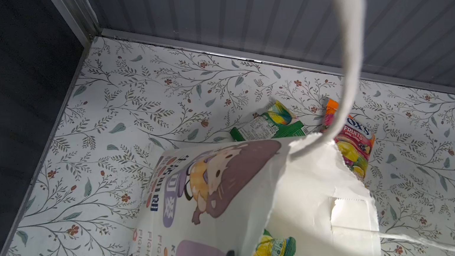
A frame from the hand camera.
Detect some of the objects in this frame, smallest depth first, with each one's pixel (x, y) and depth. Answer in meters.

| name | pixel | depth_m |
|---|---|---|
| orange snack packet | [355, 142] | 0.417 |
| green snack packet | [277, 121] | 0.419 |

